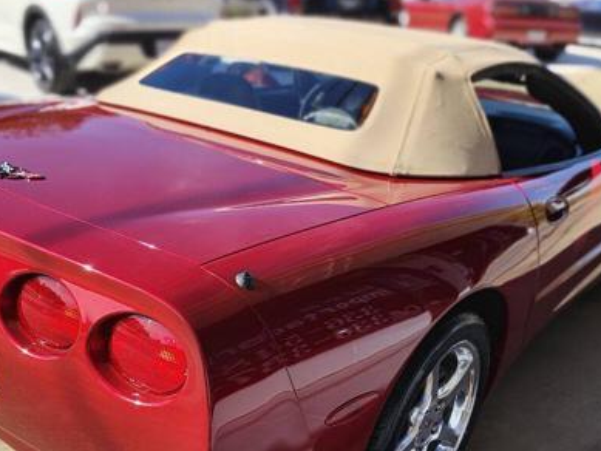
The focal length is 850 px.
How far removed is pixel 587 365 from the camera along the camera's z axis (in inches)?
152

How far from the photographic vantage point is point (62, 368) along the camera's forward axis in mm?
1918

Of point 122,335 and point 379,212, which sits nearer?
point 122,335

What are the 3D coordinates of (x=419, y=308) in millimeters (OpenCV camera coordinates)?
(313, 219, 2270)

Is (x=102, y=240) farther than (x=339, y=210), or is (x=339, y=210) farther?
(x=339, y=210)

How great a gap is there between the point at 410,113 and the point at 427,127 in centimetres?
8

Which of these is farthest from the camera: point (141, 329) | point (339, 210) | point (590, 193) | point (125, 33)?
point (125, 33)

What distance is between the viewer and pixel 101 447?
190 cm

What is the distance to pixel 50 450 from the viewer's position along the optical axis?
2.03 m

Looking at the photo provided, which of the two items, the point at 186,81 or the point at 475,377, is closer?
the point at 475,377

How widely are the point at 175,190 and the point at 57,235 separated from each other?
445 mm

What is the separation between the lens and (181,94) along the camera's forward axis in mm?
3354

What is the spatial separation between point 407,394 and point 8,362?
3.40 feet

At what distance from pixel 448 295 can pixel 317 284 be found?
0.55 metres

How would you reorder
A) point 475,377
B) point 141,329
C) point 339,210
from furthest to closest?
point 475,377 > point 339,210 > point 141,329

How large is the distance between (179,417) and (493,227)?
4.36 feet

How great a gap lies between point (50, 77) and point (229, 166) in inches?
250

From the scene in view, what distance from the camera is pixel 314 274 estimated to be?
6.57ft

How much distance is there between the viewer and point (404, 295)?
2.23 meters

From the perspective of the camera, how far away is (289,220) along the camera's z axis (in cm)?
221

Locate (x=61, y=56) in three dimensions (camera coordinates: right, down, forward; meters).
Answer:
(-2.31, -1.64, 8.20)

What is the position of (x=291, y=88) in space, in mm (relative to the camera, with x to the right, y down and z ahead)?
(-37, -514, 3255)

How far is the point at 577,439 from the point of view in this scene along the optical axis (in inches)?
128
